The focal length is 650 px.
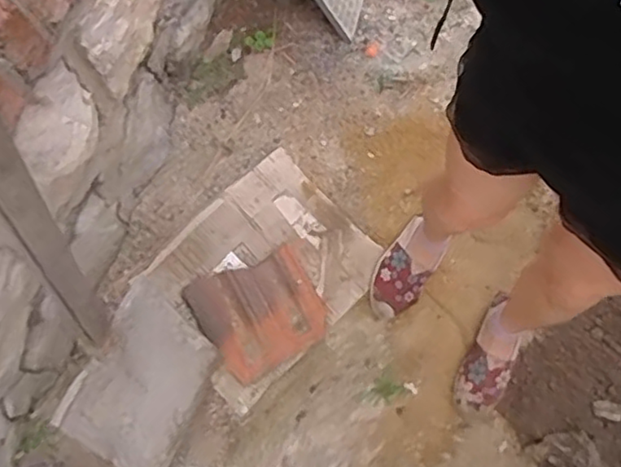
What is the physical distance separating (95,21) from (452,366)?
2.884ft

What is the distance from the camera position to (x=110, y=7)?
0.95 metres

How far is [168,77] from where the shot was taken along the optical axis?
1.31 meters

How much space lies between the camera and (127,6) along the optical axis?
0.99 metres

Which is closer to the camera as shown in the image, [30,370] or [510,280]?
[30,370]

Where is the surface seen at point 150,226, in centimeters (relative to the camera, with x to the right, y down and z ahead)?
(-31.7, -1.7, 131.1)

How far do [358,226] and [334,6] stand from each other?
499 mm

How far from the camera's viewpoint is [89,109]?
1.00m

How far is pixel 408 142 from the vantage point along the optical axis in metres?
1.41

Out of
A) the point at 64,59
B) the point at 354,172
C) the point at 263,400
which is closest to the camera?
the point at 64,59

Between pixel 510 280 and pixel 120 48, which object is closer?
pixel 120 48

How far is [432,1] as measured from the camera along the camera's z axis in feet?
4.98

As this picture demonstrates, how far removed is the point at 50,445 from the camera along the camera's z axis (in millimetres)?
1206

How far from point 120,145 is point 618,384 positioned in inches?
40.58

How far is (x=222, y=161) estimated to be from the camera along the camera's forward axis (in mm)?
1338

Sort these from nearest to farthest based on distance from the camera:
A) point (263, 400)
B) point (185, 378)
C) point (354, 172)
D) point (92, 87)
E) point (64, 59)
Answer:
point (64, 59)
point (92, 87)
point (185, 378)
point (263, 400)
point (354, 172)

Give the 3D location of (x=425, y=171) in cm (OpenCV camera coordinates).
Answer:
(24.6, -13.4, 136.9)

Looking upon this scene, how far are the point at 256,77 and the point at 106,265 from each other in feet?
1.63

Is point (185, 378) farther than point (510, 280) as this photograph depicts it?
No

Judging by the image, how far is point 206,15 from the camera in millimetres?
1356

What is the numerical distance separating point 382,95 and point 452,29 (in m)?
0.25

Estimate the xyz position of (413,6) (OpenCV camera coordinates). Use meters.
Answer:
(0.251, -0.550, 1.508)

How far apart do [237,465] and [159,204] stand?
51.0cm
